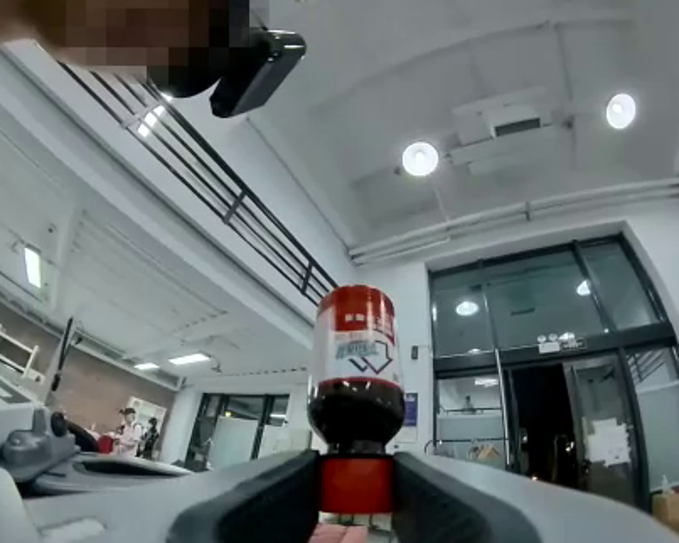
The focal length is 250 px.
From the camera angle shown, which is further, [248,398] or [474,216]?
[248,398]

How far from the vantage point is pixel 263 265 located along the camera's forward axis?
8.554ft

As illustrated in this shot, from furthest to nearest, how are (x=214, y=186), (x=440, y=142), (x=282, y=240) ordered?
1. (x=440, y=142)
2. (x=282, y=240)
3. (x=214, y=186)

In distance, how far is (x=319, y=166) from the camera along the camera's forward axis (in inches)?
176.92

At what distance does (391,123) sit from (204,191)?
3.326 meters

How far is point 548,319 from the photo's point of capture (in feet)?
10.338

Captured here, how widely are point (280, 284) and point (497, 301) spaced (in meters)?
3.443

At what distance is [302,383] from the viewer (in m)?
4.259

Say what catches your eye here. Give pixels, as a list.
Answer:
- small bottle (354, 356)

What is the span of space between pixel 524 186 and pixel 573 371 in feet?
11.314

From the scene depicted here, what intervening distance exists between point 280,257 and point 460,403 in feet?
10.518

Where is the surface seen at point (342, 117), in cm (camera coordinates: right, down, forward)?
(3.9, -272.2, 432.2)

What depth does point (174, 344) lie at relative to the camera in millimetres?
3914

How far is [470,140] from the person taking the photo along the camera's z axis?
11.929 feet

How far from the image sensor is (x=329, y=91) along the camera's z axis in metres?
4.053

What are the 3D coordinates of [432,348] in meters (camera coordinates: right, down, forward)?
(1.470, 1.176, 3.723)

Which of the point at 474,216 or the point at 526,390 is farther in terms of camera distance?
the point at 474,216

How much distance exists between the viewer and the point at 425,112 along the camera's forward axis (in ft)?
13.083
